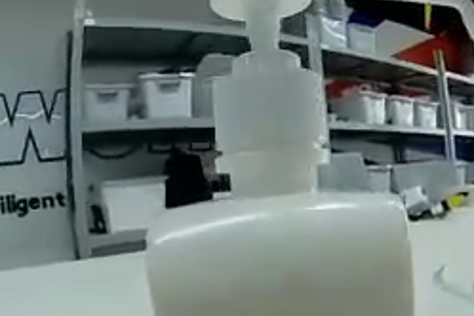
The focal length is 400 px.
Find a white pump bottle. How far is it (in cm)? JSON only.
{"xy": [280, 280], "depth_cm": 7.9}
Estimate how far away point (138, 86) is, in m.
1.922
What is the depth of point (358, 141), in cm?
323.4
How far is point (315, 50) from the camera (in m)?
2.465
